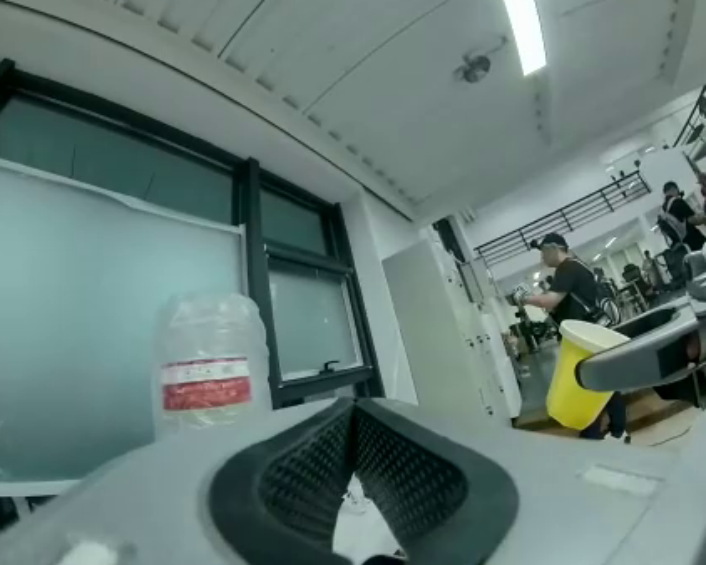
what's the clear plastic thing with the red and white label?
It looks like a large clear plastic water bottle or jug.
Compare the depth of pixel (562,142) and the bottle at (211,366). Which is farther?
Pixel (562,142) is the more distant one.
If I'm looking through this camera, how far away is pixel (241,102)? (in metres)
1.26 metres from the camera.
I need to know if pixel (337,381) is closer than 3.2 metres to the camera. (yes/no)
yes
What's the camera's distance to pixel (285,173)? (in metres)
Its depth is about 1.83 metres.
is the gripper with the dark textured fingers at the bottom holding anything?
No, its fingers don't appear to be holding anything.
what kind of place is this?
It's a large indoor workspace with white walls, frosted windows and an upper level with a railing.
